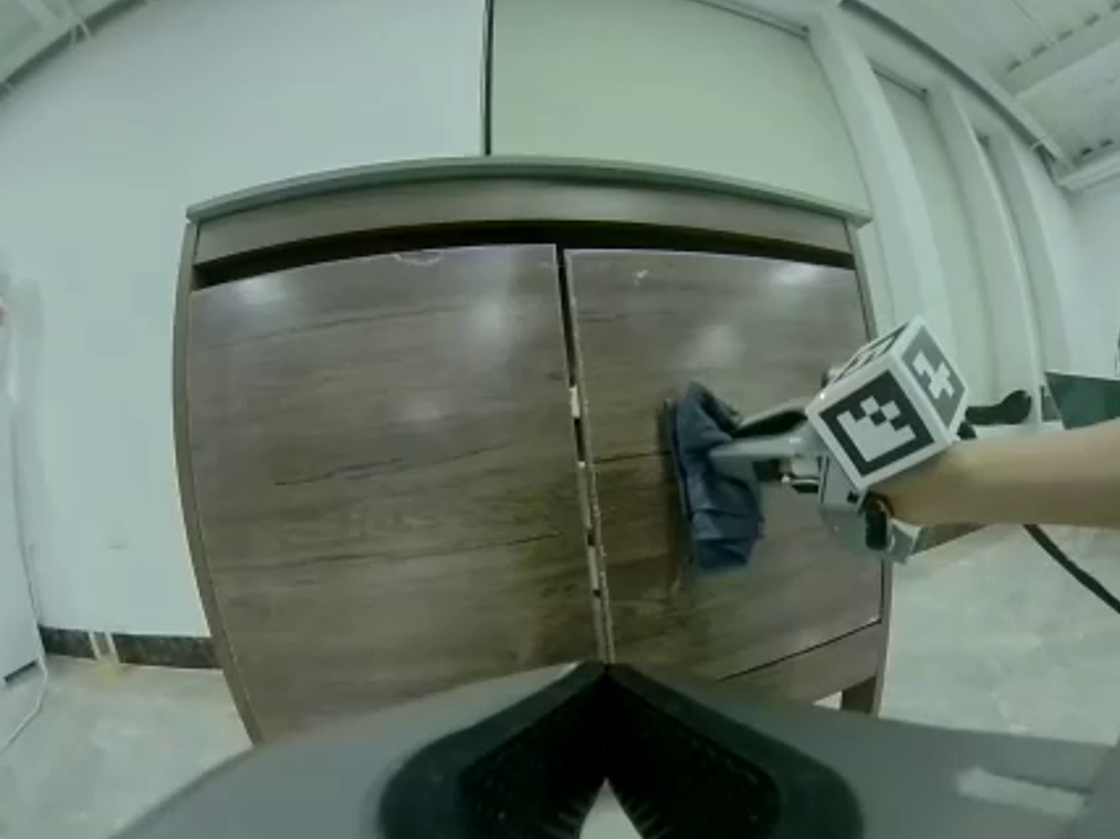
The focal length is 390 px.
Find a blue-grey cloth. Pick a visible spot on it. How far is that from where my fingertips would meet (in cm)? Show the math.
Where the fingertips would meet: pixel (620, 656), depth: about 11.0 cm
Blue-grey cloth: pixel (722, 507), depth: about 32.9 cm
Ahead = object depth - fingertip depth = 32.9 - 11.0 = 21.9 cm
Right of the fingertips: about 10.3 cm
Down from the fingertips: about -2.6 cm
Straight-line distance = sqrt(ahead^2 + right^2 + down^2) = sqrt(21.9^2 + 10.3^2 + (-2.6)^2) = 24.3 cm
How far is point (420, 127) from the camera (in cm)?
75.1
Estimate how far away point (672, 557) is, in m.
0.360
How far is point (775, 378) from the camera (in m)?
0.378
